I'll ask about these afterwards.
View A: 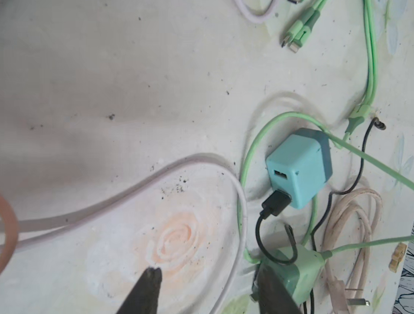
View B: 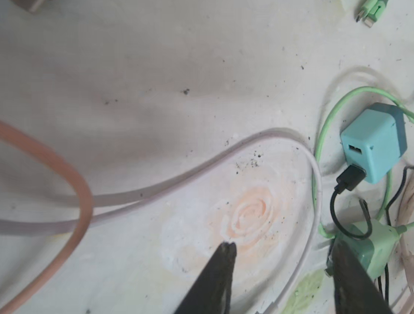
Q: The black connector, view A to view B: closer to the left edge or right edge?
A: Right edge.
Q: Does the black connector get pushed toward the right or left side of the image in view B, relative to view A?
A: Right.
